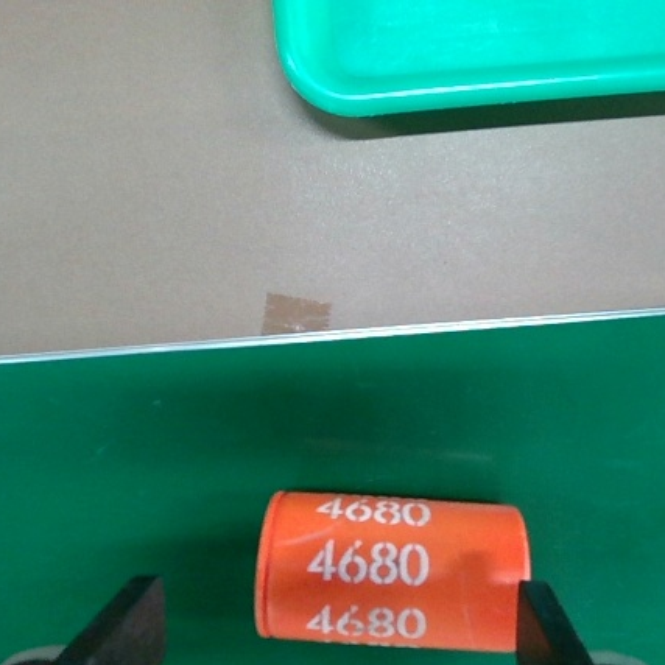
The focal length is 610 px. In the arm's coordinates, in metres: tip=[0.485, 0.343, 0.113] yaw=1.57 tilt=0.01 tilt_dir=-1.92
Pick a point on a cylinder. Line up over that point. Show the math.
Cylinder: at (355, 569)
Spot straight below the gripper: (348, 578)
Offset right in the image ≈ 0.002 m
Offset up in the image ≈ 0.002 m
Image right, in the arm's axes = (cos(yaw), sin(yaw)) = (cos(1.57), sin(1.57)) = (0.001, 1.000)
Image up, in the arm's axes = (-sin(yaw), cos(yaw)) = (-1.000, 0.001)
Move = offset right × image right + offset up × image up = 0.002 × (0.001, 1.000) + 0.002 × (-1.000, 0.001) = (-0.002, 0.002) m
Goal = tip + move = (0.485, 0.343) + (-0.002, 0.002) = (0.483, 0.345) m
Length of the move = √((-0.002)² + 0.002²) = 0.003 m
Lined up before moving (within 0.02 m)? 0.003 < 0.02, so yes
